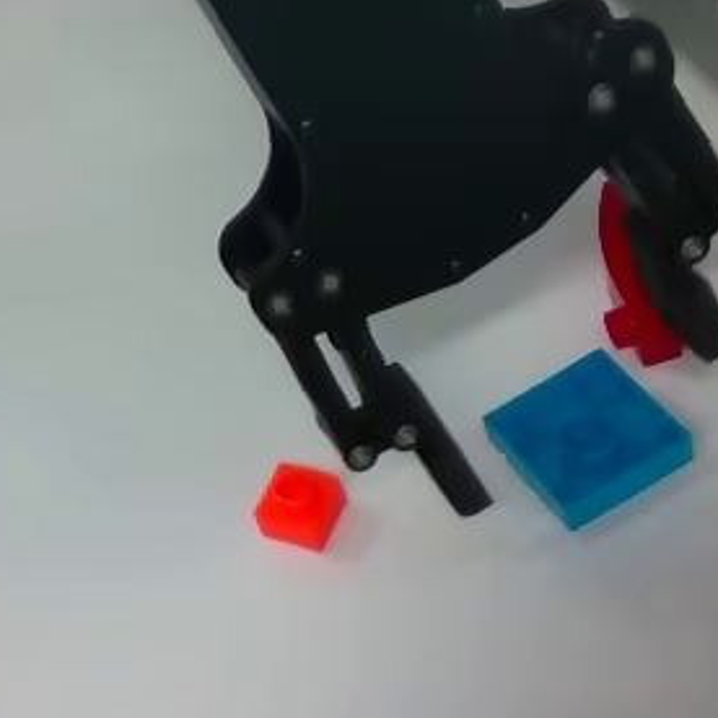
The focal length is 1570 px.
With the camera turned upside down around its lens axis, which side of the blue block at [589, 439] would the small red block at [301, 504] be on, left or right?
Right

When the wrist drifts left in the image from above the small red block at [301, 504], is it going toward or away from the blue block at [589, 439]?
Away from

